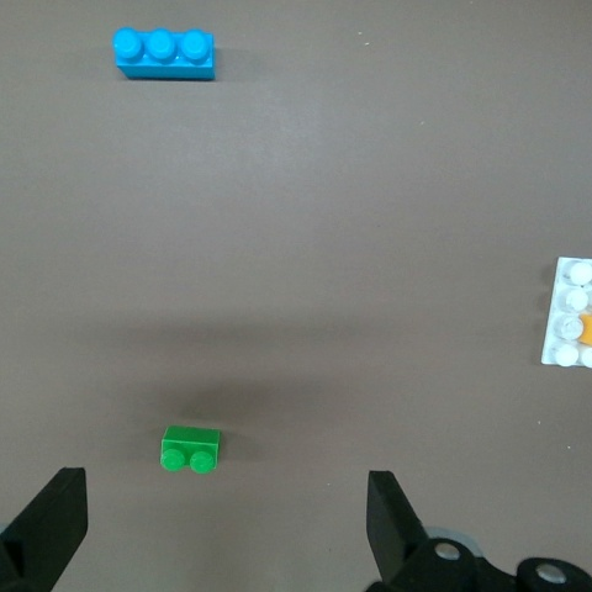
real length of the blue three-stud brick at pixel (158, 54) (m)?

0.092

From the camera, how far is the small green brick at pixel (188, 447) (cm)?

52.8

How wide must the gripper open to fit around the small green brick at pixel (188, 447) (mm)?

62

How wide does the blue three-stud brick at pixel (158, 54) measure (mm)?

48

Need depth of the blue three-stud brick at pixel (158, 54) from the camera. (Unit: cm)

44.5

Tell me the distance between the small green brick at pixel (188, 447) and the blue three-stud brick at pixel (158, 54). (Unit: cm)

40.1

